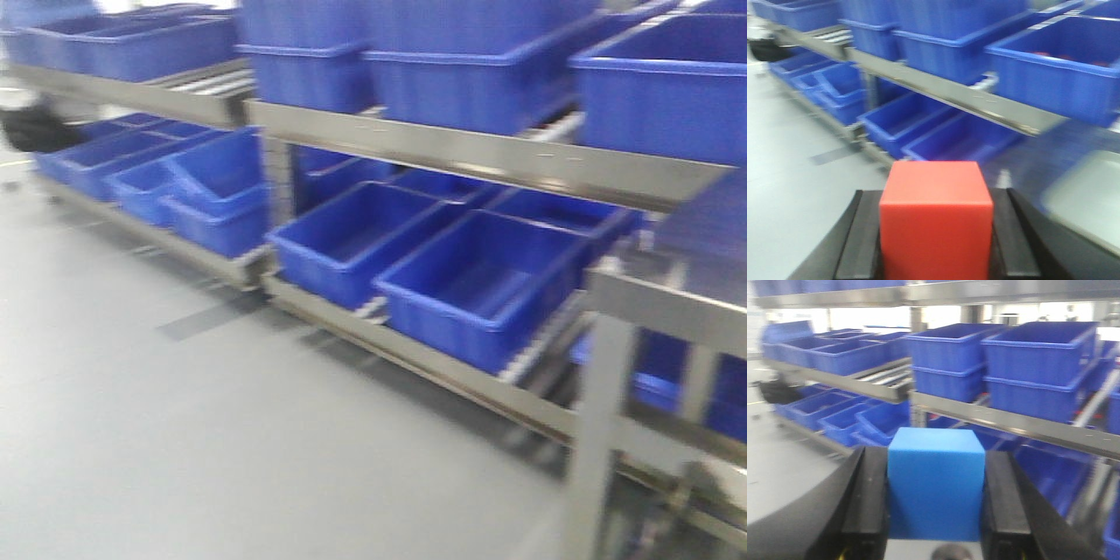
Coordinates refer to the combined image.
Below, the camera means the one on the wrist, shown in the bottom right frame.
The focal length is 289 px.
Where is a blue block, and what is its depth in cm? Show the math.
Pixel: (936, 484)
Edge pixels: (933, 539), (937, 429)
Size in pixels = sqrt((937 - 933)**2 + (539 - 429)**2) = 110 px
Physical size ~ 4.1 cm
Depth = focal length * physical size / size in pixels = 289 * 4.1 / 110 = 10.8 cm
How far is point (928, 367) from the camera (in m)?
1.342
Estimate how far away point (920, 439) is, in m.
0.104
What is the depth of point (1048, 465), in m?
1.828
